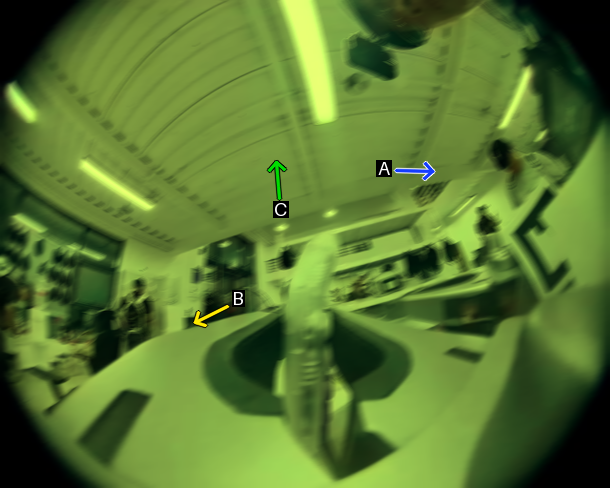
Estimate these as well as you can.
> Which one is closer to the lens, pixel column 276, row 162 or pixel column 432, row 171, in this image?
Pixel column 276, row 162.
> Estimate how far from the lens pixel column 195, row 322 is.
287 centimetres.
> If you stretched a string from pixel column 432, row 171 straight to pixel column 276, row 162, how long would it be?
292 centimetres.
